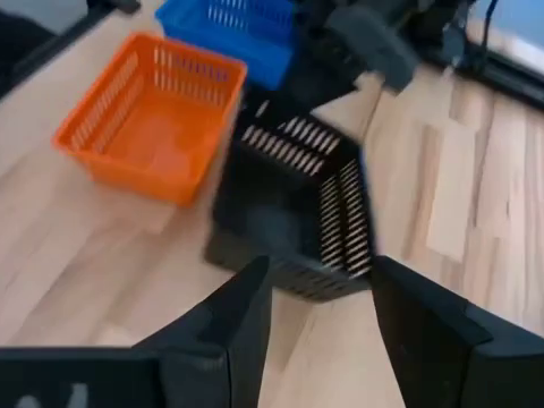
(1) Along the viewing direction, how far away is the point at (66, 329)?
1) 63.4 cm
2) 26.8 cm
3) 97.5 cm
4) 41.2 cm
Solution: 2
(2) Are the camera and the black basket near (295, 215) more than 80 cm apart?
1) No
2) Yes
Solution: 1
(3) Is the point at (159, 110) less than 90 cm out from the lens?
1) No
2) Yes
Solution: 2
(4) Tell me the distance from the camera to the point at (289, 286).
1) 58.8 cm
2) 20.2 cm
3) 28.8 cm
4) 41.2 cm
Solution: 3
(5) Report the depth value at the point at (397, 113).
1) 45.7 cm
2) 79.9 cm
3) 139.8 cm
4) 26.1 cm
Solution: 1
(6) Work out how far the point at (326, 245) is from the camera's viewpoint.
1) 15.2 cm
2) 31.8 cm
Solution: 2
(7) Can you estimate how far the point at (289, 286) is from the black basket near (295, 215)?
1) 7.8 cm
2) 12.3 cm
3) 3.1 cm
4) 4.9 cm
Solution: 1
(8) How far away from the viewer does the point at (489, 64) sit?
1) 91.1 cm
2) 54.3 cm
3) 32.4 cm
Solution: 2
